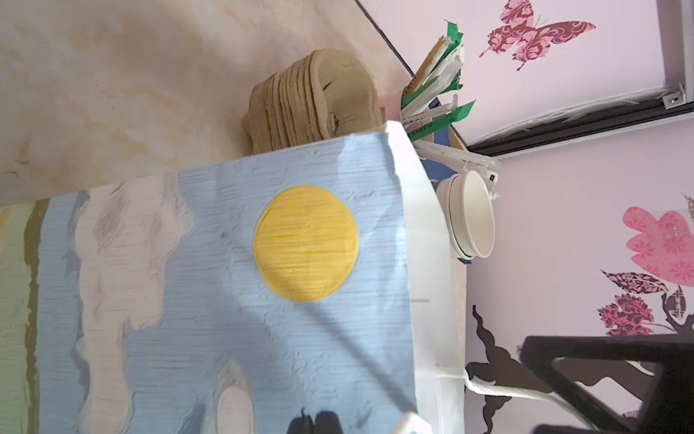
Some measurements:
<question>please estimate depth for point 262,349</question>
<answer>11.2 cm.</answer>
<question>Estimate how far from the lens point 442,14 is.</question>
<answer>74.8 cm.</answer>
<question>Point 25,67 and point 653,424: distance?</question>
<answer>43.9 cm.</answer>
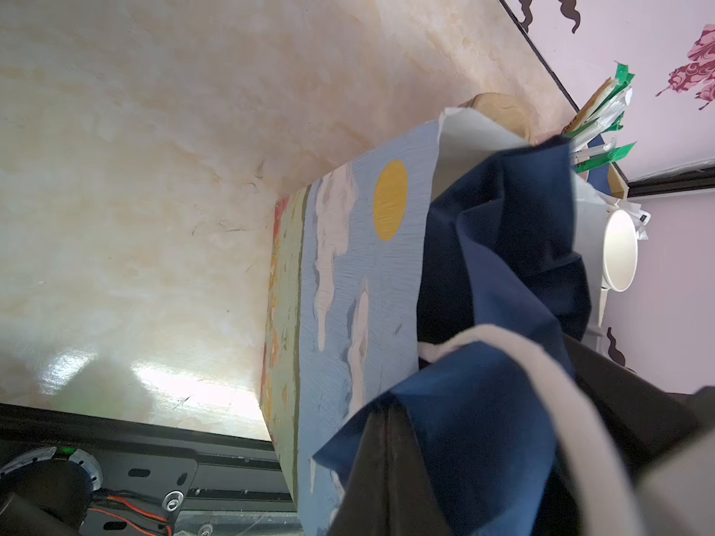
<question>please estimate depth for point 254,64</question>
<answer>31.8 cm.</answer>
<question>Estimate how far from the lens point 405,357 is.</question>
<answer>9.9 cm.</answer>
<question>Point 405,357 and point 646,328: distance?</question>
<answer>90.9 cm.</answer>
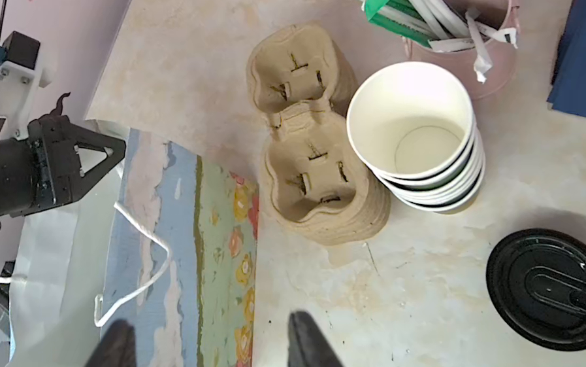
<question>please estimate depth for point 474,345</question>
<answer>49.3 cm.</answer>
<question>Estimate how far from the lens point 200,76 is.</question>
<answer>70.6 cm.</answer>
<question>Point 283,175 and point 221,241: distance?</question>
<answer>11.1 cm.</answer>
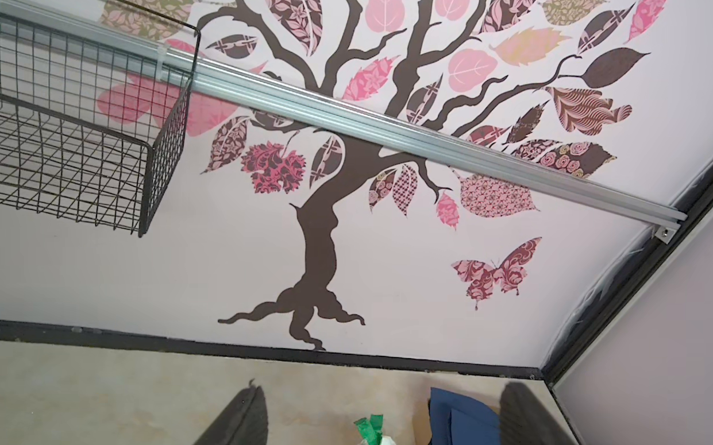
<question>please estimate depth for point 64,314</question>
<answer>60.0 cm.</answer>
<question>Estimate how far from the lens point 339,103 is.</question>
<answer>46.5 cm.</answer>
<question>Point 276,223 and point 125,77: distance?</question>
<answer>25.8 cm.</answer>
